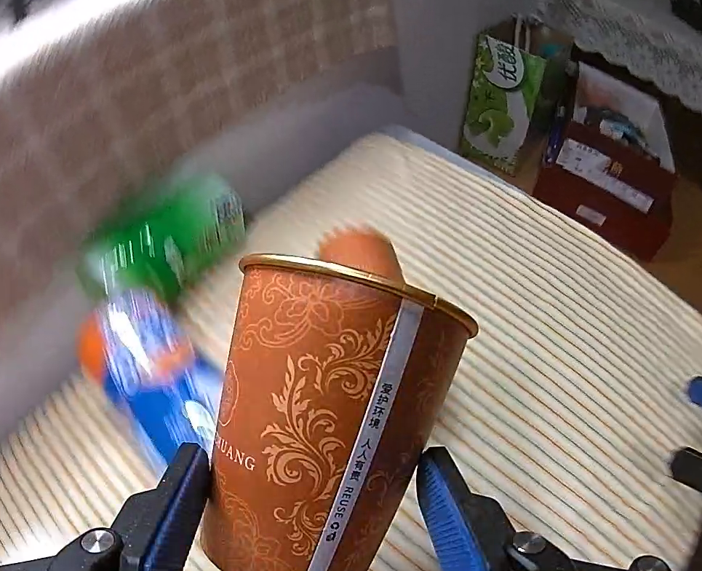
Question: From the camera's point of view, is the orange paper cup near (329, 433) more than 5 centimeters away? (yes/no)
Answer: yes

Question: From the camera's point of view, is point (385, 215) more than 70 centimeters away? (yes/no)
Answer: no

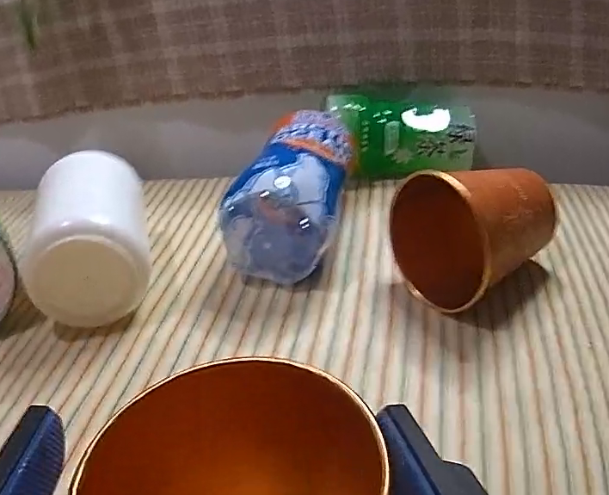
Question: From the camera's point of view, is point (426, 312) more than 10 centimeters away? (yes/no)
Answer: yes

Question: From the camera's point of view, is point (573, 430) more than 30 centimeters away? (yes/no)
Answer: no

